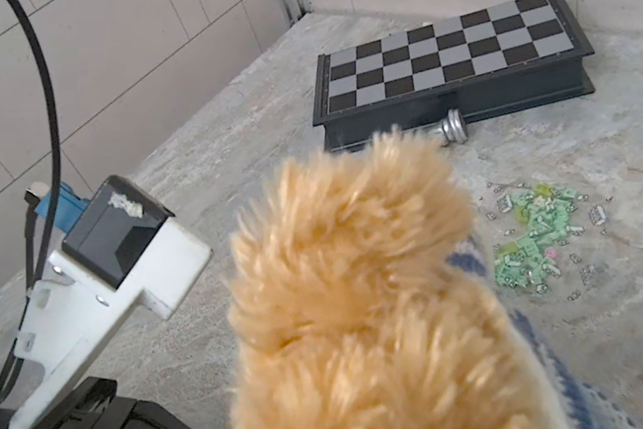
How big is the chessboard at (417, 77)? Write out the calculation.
Physical size: about 24.8 cm
Edges: (314, 103), (585, 37)
Apparent size = sqrt((585 - 314)^2 + (103 - 37)^2) = 279 px
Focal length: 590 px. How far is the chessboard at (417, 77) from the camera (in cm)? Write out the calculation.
Distance from the camera = focal length * physical size / apparent size = 590 * 24.8 / 279 = 52.4 cm
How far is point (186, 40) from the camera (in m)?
0.76
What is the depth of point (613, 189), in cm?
43.4
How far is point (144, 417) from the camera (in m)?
0.23
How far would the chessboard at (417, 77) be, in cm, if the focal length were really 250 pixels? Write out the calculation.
Distance from the camera = focal length * physical size / apparent size = 250 * 24.8 / 279 = 22.2 cm
